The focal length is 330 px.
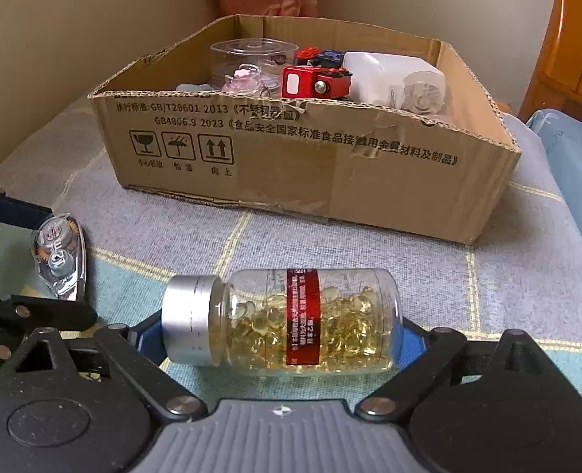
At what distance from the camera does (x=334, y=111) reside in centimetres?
14.7

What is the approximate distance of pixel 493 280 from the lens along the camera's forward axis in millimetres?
182

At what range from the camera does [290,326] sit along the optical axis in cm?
10.9

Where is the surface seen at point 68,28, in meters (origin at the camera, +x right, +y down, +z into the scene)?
(-0.319, -0.301, 0.325)

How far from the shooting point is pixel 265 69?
10.50 inches

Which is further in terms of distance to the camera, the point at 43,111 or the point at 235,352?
the point at 43,111

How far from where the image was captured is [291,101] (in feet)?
0.49

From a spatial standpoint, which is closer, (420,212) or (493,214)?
(420,212)

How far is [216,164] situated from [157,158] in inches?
1.62

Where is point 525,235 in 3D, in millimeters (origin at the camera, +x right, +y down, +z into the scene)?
(181, -1, 209)

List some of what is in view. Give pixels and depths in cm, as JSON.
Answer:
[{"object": "cardboard box", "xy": [306, 169], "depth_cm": 17.5}, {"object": "red toy car", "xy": [315, 82], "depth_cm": 25.5}, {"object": "white case", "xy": [382, 73], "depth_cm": 25.0}]

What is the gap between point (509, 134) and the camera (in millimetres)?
149

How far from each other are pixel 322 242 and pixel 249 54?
0.18 m

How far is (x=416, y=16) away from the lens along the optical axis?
800 millimetres

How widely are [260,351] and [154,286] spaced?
92 mm

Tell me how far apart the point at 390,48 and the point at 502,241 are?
0.25m

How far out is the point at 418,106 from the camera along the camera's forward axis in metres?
0.27

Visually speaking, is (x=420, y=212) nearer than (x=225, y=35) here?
Yes
